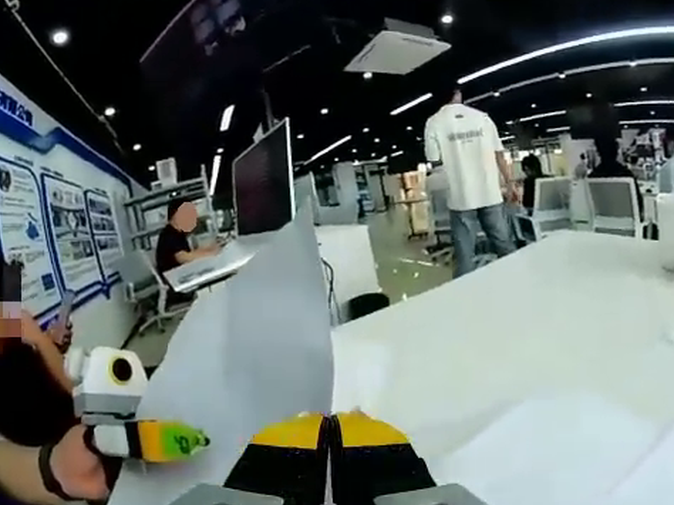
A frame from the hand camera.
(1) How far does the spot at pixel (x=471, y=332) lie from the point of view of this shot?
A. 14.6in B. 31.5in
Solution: A.
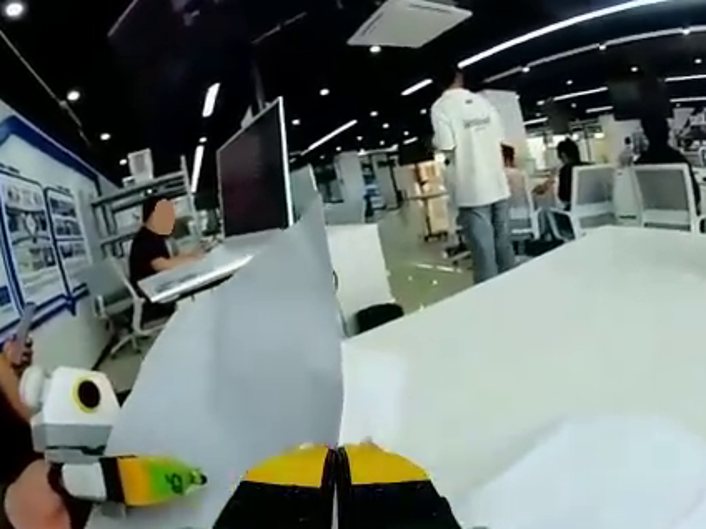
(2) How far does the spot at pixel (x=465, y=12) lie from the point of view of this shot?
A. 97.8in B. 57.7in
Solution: A.
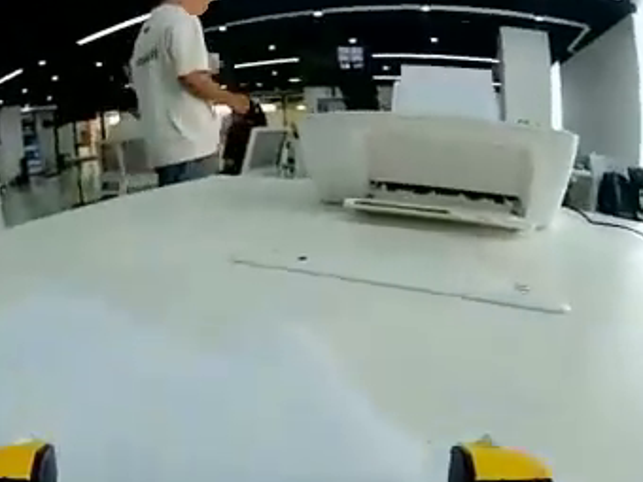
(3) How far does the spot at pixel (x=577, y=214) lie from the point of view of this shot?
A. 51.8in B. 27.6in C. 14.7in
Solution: B.
